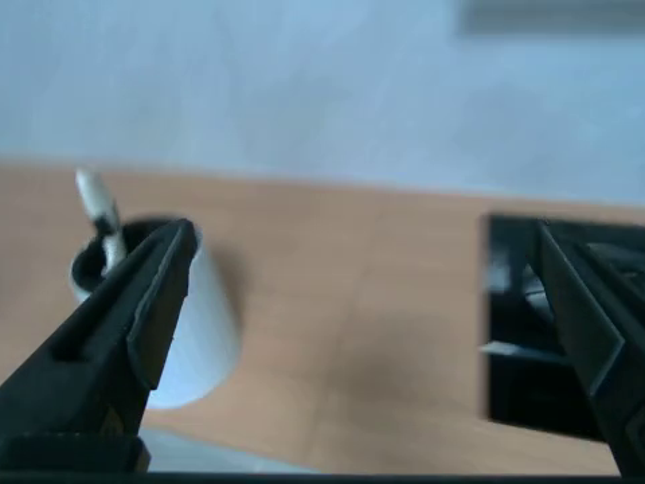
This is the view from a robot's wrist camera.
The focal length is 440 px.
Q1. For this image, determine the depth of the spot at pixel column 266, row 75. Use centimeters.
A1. That's 82.7 cm.

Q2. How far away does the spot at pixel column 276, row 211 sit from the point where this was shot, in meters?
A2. That's 0.853 m.

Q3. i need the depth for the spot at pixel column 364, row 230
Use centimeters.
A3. Approximately 78.8 cm.

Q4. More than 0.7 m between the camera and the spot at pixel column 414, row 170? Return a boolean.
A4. true

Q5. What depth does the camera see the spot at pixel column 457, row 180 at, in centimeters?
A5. Approximately 86.3 cm.

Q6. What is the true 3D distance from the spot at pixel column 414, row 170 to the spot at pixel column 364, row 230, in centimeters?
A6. roughly 18.4 cm

